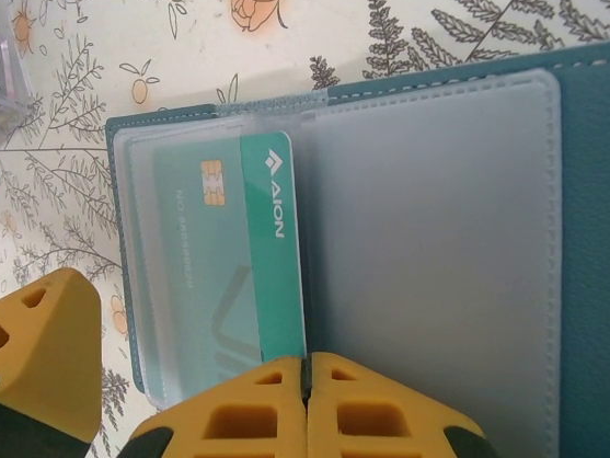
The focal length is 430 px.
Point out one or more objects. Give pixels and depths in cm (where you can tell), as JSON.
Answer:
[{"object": "slate-blue card holder", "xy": [599, 232]}, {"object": "green credit card", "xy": [271, 254], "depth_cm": 9.6}, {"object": "clear sleeve", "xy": [435, 254]}]

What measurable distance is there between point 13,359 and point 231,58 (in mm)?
88

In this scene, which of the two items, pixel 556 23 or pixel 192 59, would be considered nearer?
pixel 556 23

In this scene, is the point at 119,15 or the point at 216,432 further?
the point at 119,15

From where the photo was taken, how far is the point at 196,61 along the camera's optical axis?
125mm

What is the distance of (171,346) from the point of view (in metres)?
0.14

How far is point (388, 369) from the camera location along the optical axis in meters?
0.10

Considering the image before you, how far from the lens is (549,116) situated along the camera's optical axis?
0.210 ft

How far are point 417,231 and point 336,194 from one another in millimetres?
21

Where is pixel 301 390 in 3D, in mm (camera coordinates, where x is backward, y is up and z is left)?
(-75, -28, 1)

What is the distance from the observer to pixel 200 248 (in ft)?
0.39

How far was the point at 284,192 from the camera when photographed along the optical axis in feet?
0.30

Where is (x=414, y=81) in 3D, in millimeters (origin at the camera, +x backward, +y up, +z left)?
(-83, 28, -21)

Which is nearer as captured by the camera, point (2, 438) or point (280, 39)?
point (2, 438)

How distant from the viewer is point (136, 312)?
0.15m

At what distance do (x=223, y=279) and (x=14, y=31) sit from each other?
0.17 m

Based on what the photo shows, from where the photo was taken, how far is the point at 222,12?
0.12m
